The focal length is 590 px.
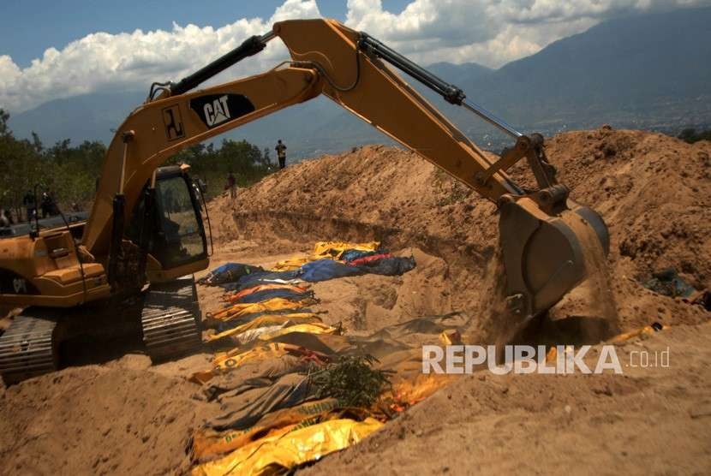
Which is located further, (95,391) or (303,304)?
(303,304)

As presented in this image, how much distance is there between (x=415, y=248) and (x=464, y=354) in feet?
24.0

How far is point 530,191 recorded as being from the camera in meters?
5.68

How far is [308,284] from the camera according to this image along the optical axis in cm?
1132

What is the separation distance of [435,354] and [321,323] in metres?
2.72

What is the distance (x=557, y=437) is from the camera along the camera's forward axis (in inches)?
153

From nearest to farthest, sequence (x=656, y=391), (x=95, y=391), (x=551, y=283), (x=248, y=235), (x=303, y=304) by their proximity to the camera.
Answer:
1. (x=656, y=391)
2. (x=551, y=283)
3. (x=95, y=391)
4. (x=303, y=304)
5. (x=248, y=235)

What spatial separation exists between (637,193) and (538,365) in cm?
632

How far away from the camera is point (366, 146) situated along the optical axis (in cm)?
2020

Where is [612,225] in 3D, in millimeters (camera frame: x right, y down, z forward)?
(4302, -208, 9891)

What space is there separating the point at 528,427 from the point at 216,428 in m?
2.53

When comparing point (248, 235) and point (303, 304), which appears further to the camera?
point (248, 235)

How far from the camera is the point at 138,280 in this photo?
26.4 ft

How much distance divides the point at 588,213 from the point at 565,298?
44.7 inches

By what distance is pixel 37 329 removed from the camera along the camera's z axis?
7543 millimetres

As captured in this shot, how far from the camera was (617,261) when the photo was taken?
908cm

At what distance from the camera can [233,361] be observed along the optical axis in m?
6.85

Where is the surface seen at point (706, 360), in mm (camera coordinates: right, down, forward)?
(2901, 1017, 4895)

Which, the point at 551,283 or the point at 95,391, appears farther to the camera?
the point at 95,391

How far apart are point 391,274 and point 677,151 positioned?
5664 millimetres

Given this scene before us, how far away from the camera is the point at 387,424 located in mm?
4445

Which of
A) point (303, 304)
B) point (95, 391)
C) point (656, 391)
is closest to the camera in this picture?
point (656, 391)

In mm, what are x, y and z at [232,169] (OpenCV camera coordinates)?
(-6725, -3726, 32375)
